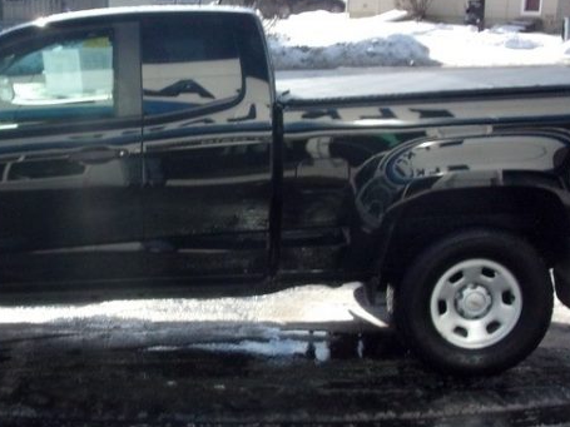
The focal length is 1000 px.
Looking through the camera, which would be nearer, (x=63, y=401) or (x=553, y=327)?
(x=63, y=401)

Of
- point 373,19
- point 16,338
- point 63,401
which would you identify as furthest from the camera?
point 373,19

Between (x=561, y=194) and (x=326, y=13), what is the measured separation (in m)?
47.6

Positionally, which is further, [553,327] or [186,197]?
[553,327]

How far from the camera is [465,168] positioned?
212 inches

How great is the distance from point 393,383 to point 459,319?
0.50m

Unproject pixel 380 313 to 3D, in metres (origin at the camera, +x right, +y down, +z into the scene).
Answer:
(0.55, 0.59, 6.00)

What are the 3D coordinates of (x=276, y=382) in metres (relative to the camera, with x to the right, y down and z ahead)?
(-0.05, 0.92, 5.48)

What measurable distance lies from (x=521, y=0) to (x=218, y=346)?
37395mm

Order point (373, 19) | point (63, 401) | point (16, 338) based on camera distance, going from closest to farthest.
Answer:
1. point (63, 401)
2. point (16, 338)
3. point (373, 19)

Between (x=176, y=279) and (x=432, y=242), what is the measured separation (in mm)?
1409

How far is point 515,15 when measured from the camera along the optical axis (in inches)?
1621

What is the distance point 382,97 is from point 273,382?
1.65 meters

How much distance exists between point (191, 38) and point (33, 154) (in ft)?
3.47

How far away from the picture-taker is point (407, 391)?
5.44 m

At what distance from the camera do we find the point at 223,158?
5251mm

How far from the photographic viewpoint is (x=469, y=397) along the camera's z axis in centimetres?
539

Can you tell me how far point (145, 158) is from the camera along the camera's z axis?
517 cm

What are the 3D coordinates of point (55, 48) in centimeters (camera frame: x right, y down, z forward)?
(-121, -88, 520)

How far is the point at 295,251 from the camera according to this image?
544cm

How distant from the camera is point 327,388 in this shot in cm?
542

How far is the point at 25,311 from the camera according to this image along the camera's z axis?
6.64 metres

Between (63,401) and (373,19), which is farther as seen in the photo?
(373,19)
